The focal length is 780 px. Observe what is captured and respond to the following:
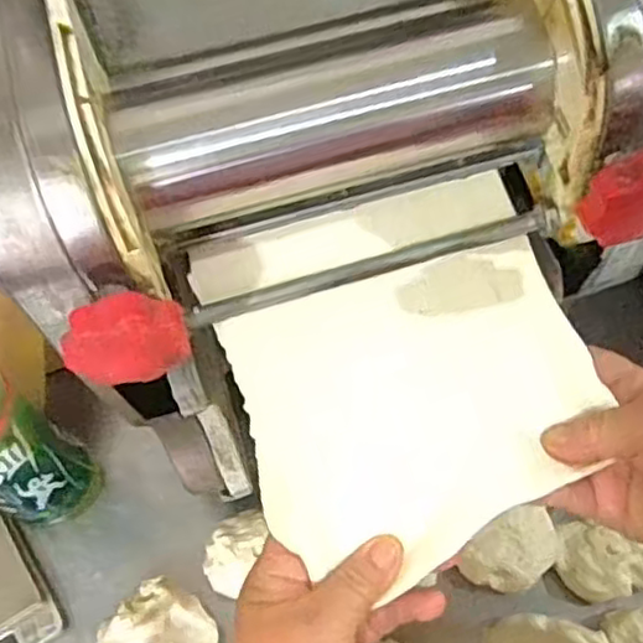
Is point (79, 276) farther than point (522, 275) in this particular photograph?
No

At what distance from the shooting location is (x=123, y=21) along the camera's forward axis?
0.38 m

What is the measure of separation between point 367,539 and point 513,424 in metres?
0.09

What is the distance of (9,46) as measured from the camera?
1.011ft

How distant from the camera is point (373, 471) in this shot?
14.22 inches

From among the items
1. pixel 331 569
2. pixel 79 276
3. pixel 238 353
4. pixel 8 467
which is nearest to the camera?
pixel 79 276

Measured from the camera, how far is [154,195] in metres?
0.37

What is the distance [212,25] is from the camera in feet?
1.27

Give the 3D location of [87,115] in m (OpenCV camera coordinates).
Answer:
(-0.081, -0.070, 0.294)

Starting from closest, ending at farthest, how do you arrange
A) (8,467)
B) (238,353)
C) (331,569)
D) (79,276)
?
1. (79,276)
2. (331,569)
3. (238,353)
4. (8,467)

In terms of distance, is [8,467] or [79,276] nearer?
[79,276]

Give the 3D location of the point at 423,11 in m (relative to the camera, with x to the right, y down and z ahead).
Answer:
(0.050, -0.143, 0.385)

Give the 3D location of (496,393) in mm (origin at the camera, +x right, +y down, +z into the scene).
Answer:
(85, 36, 371)

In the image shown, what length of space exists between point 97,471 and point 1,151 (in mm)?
368

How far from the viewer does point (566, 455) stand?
35.5 centimetres

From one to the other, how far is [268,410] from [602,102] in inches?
7.62

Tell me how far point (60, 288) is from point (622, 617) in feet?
1.33

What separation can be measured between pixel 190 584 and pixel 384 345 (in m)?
0.29

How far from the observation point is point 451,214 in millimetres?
393

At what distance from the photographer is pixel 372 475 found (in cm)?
36.1

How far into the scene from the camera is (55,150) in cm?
28.6

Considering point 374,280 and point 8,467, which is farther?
point 8,467

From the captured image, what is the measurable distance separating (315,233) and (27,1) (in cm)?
14.9
